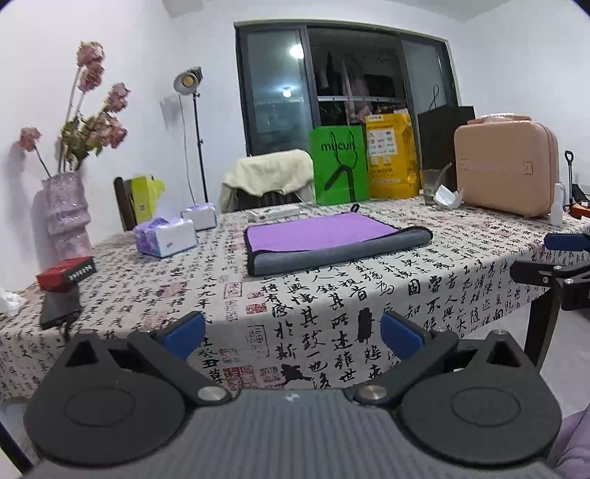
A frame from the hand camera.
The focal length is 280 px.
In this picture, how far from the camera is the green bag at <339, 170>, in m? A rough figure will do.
I'd say 0.91 metres.
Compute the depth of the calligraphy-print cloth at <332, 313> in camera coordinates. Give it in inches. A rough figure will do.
The depth is 11 inches.
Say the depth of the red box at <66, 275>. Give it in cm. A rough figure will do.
It's about 39 centimetres away.
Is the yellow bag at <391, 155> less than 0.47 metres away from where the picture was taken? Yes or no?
No
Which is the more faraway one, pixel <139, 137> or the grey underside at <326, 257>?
Pixel <139, 137>.
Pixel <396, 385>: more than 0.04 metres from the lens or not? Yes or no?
Yes
